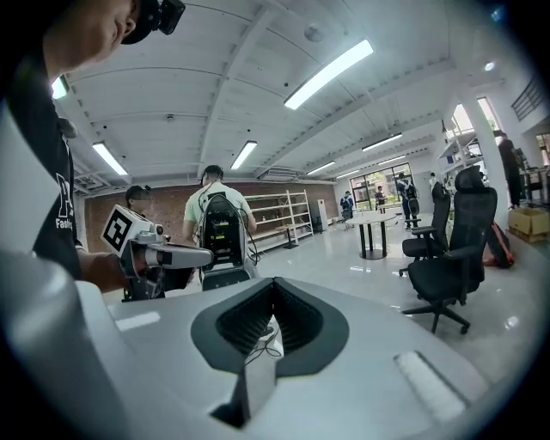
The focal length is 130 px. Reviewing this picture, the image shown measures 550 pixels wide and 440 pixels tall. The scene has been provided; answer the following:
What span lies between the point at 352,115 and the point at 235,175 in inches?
155.23

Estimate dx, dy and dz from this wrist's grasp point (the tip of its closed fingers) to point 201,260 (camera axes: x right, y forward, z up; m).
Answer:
(-0.113, 0.081, -0.020)

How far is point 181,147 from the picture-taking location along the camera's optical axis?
2241mm

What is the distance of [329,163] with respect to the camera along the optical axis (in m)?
4.093

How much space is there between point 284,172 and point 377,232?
3.915 metres

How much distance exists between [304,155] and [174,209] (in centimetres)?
439.5

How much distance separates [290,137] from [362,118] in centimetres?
177.2

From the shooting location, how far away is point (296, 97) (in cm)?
124.0

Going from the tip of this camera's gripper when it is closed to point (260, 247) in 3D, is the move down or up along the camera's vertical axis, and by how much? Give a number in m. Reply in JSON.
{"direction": "down", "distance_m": 1.051}

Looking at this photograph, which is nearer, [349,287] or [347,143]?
[349,287]

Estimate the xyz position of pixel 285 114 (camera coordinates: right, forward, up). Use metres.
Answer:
(0.189, 2.066, 1.890)

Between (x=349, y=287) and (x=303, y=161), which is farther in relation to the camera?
(x=303, y=161)

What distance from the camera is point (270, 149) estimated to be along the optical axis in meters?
3.331

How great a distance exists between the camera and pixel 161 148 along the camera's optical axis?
2.018 metres

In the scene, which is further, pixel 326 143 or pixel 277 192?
pixel 277 192

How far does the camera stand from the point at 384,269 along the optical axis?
1627mm

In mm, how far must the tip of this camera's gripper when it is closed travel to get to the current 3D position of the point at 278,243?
4609

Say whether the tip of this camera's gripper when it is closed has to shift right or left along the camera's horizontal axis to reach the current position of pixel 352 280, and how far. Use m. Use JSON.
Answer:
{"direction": "right", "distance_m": 1.156}

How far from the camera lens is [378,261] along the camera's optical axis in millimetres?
1927

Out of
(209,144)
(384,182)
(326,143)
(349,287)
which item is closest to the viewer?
(349,287)

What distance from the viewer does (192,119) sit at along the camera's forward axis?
1.631m

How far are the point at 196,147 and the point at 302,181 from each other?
4014mm

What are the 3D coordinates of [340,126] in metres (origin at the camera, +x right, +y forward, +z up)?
(1.569, 2.581, 2.150)

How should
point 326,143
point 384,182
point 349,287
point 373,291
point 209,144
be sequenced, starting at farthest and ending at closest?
point 384,182
point 326,143
point 209,144
point 349,287
point 373,291

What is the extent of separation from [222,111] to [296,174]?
3789 mm

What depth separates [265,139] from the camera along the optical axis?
280.8cm

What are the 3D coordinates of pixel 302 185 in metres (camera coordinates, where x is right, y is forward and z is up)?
(1.234, 5.716, 1.389)
